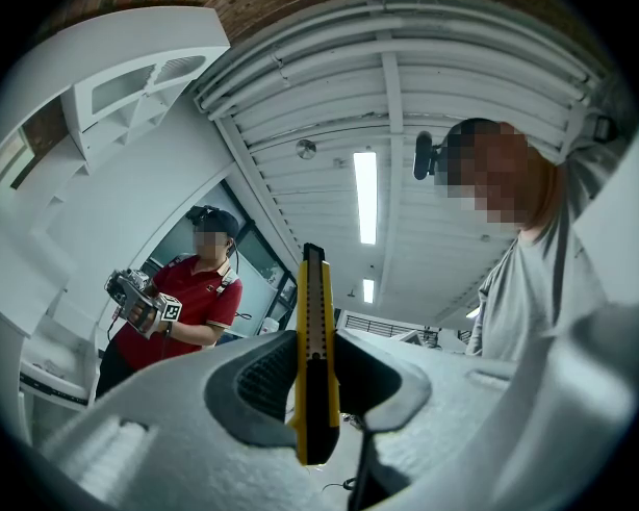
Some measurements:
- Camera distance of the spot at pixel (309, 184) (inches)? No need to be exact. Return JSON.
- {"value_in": 80}
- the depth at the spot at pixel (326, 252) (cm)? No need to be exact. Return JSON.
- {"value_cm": 318}
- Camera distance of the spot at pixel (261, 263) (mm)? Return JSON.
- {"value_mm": 2991}
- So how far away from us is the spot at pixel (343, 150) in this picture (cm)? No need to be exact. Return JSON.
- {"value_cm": 152}
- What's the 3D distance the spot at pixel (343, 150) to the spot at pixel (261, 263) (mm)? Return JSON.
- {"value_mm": 2424}
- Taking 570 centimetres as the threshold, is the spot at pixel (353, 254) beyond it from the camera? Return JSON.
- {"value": false}
